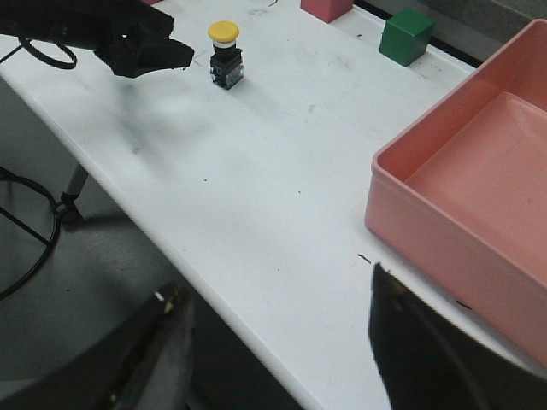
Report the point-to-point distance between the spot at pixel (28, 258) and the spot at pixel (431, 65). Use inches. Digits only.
45.2
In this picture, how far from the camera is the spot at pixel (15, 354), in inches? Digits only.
41.2
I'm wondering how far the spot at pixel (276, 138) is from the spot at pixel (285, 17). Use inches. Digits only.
9.9
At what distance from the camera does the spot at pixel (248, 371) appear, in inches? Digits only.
40.4
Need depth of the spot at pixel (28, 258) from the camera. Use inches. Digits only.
47.1
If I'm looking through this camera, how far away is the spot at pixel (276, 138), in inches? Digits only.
20.2
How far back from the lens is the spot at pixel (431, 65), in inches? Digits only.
23.2
